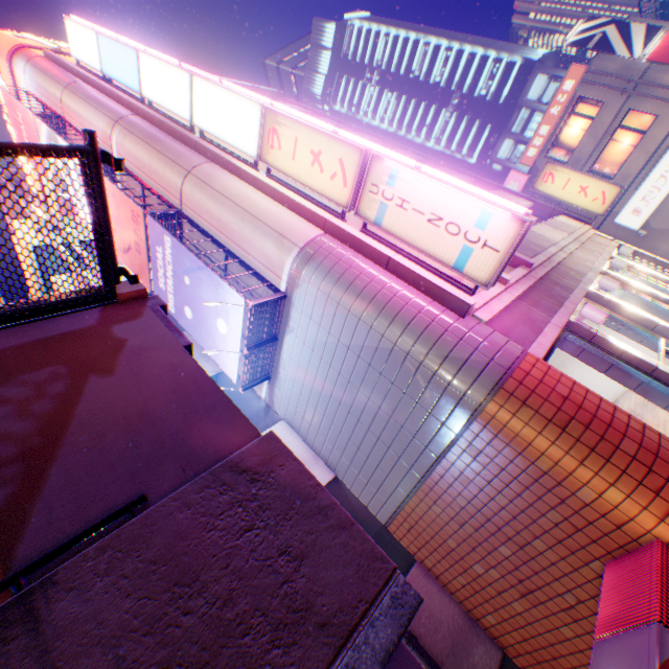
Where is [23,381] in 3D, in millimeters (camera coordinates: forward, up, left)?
(2162, -301, 2010)

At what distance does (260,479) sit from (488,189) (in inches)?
779

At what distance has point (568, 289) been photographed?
8.60 m

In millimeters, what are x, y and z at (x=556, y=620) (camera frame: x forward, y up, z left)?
(5480, -4684, -3639)

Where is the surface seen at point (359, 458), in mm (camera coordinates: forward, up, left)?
(7617, -2821, -559)

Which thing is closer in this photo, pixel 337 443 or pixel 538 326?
pixel 538 326

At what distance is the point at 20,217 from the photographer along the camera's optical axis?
17.0 metres

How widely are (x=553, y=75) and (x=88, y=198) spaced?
59.4 metres

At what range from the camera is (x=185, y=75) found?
33.1 feet

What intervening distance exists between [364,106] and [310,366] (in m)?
68.0

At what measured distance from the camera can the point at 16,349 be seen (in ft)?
7.63

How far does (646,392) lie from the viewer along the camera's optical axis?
6.68 metres

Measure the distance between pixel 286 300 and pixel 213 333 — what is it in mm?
2321

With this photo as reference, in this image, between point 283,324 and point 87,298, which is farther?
point 283,324

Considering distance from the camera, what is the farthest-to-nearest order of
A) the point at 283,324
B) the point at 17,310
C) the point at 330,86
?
the point at 330,86 → the point at 283,324 → the point at 17,310

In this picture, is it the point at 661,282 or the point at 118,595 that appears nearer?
the point at 118,595

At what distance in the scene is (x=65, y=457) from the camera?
73.8 inches

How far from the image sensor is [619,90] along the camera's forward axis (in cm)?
2006

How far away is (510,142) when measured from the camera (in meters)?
47.9

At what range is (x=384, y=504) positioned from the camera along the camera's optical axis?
7.54 m

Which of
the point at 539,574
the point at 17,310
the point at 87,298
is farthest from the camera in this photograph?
the point at 539,574

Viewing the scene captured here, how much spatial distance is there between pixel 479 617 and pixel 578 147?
90.2 feet

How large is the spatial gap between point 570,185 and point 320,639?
19414mm
